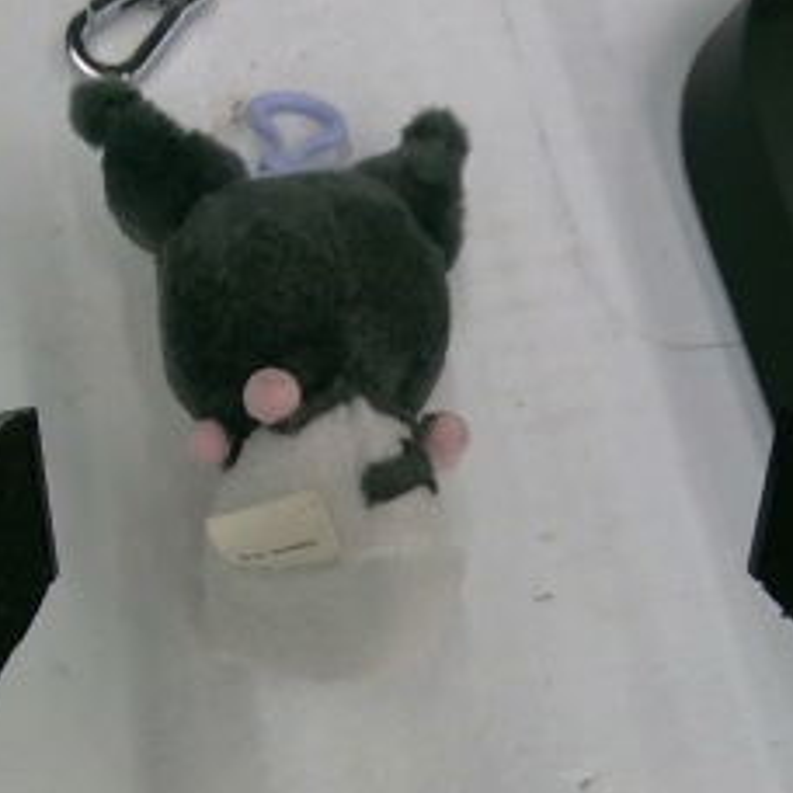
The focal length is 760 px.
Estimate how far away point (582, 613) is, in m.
0.185
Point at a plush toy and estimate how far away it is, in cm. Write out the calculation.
Position in the image: (307, 259)
Edge pixels: (271, 179), (271, 645)
Size in pixels = 645 - 179 = 466 px
True size ≈ 8.7 cm
Depth = focal length * true size / size in pixels = 760 * 8.7 / 466 = 14.2 cm
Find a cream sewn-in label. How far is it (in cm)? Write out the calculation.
Position in the image: (273, 537)
Edge pixels: (216, 551), (328, 524)
Size in pixels = sqrt((328 - 216)^2 + (551 - 524)^2) = 115 px
True size ≈ 1.8 cm
Depth = focal length * true size / size in pixels = 760 * 1.8 / 115 = 11.9 cm
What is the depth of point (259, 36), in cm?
21.6
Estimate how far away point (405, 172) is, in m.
0.170
